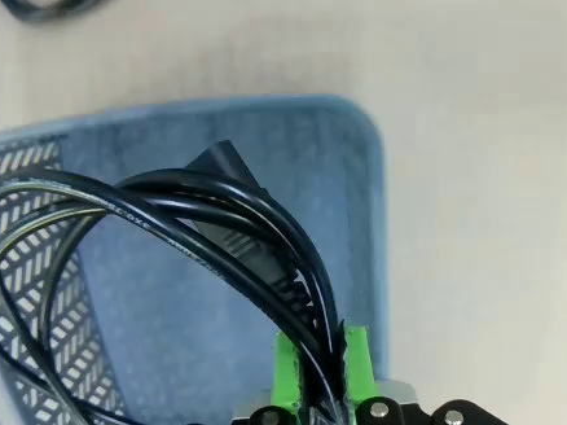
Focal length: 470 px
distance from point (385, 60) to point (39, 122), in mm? approx 249 mm
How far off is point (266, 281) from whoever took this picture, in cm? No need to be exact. I'd estimate 13 cm.
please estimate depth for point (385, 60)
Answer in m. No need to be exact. I'd say 0.29 m.
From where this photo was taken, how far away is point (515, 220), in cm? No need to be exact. 31 cm, roughly.
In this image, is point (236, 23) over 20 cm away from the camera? yes
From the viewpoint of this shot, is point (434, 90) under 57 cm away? yes
